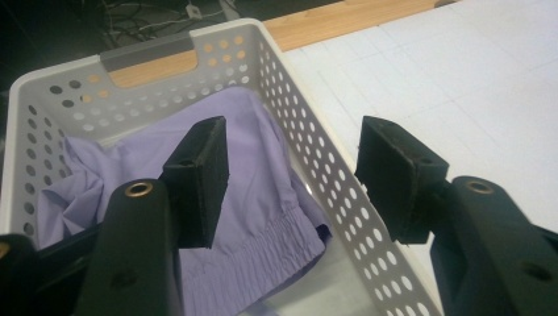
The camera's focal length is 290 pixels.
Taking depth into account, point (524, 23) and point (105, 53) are 52.7 centimeters apart.
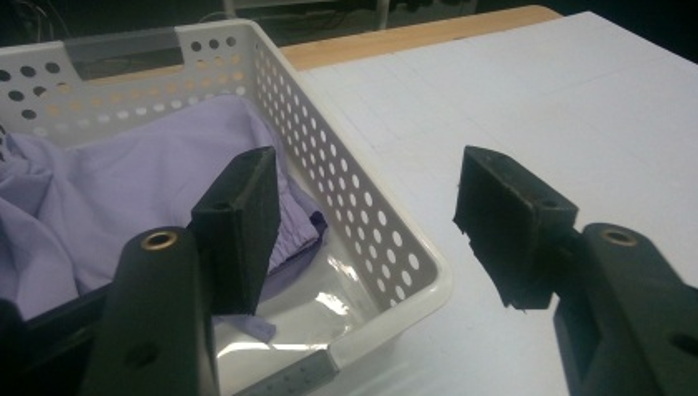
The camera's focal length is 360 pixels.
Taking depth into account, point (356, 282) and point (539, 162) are 22.5 centimeters apart.
